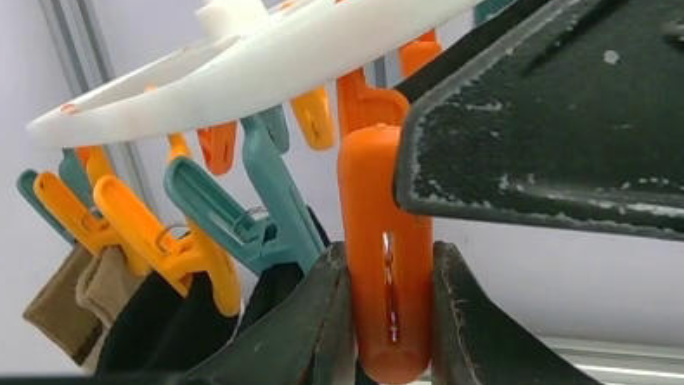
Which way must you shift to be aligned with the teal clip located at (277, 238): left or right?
left
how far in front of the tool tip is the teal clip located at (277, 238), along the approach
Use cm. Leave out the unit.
3.8
